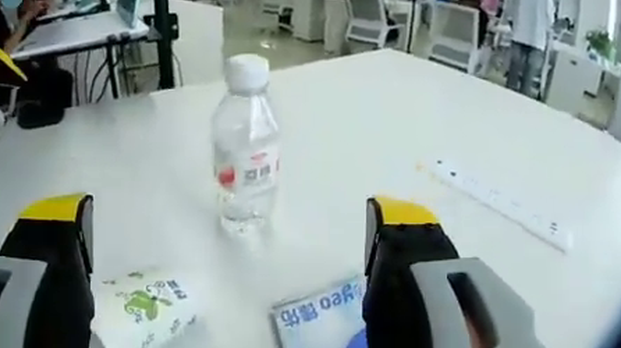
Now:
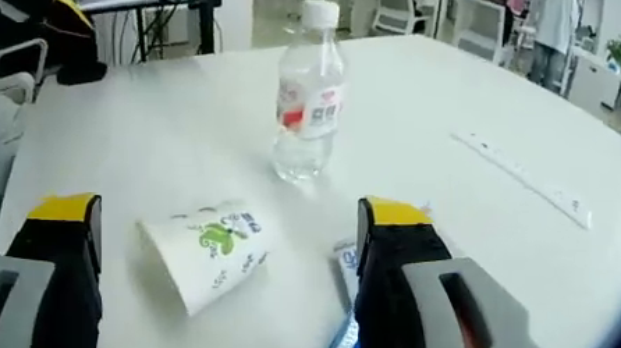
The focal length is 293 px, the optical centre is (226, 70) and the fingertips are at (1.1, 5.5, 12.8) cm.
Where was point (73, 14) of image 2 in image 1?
[7, 68]
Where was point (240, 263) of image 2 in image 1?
[166, 327]
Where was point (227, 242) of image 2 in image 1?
[152, 309]
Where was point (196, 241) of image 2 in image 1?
[122, 308]
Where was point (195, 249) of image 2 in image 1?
[121, 315]
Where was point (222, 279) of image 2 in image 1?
[150, 340]
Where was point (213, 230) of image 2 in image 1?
[138, 297]
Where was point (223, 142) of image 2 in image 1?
[171, 192]
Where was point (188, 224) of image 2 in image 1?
[116, 291]
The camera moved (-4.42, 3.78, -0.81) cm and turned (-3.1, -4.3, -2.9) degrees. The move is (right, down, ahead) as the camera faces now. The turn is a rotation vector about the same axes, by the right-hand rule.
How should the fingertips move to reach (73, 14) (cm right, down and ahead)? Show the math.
Same point in image 1: (7, 68)
Lens distortion: too large to triangulate
Depth by eye ≈ 23.7 cm
Right of the camera ≈ -14.0 cm
Down from the camera ≈ -5.1 cm
Offset = (right, down, depth) − fingertips = (-14.0, -5.1, 23.7) − (1.1, 5.5, 12.8) = (-15.1, -10.6, 10.9) cm
Between the fingers? no
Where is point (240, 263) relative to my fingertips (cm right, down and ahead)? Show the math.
Same point in image 1: (166, 327)
Lens distortion: too large to triangulate
Depth by eye ≈ 15.0 cm
Right of the camera ≈ 0.8 cm
Down from the camera ≈ 11.7 cm
Offset = (right, down, depth) − fingertips = (0.8, 11.7, 15.0) − (1.1, 5.5, 12.8) = (-0.3, 6.2, 2.2) cm
Between the fingers? no
